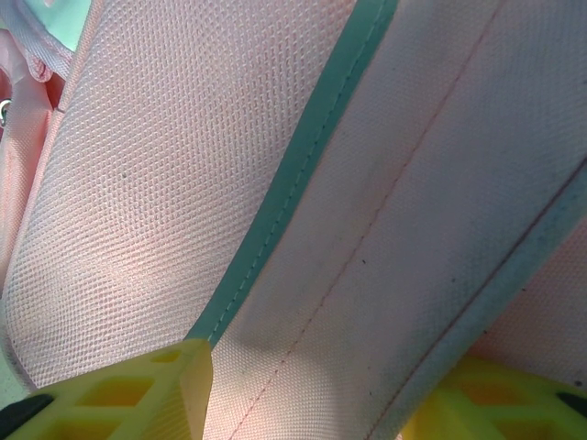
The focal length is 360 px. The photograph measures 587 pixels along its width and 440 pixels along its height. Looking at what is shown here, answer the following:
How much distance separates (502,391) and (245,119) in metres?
0.092

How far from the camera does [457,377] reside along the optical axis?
6.9 cm

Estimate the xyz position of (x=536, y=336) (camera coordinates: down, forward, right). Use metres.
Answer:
(0.026, 0.083, 0.056)

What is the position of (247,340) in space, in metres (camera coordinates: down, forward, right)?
(0.037, 0.115, -0.015)

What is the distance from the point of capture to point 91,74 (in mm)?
126

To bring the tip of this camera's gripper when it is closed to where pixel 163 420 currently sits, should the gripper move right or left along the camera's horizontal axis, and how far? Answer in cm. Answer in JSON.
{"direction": "left", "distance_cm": 2.5}

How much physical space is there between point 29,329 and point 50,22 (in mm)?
120

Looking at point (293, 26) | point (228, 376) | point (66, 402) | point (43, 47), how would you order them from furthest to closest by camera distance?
point (43, 47)
point (228, 376)
point (293, 26)
point (66, 402)

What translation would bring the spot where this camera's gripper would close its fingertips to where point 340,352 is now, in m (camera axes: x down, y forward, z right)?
(0.000, 0.003, 0.011)

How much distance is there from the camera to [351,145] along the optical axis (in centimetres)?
9.3

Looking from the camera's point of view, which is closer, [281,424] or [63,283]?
[281,424]

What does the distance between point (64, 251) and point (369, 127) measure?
11.7 centimetres

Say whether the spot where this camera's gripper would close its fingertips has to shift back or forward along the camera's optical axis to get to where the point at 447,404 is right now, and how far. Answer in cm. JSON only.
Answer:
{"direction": "back", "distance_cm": 3.2}

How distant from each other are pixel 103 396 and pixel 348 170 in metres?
0.075

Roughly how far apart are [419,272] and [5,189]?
169 mm

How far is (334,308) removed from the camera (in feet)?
0.322

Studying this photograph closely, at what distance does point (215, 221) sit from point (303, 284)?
0.115 ft

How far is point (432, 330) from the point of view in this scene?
78 millimetres

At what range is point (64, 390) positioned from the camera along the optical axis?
0.213ft

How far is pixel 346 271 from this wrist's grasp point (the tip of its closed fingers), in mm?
25

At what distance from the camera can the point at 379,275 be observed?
89 mm

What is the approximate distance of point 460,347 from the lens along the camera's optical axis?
7.6cm

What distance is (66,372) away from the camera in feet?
0.436

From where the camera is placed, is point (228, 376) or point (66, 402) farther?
point (228, 376)

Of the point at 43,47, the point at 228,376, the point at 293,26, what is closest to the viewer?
the point at 293,26

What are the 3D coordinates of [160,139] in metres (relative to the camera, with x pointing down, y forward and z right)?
(-0.028, 0.118, -0.044)

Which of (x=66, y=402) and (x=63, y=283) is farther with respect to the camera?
(x=63, y=283)
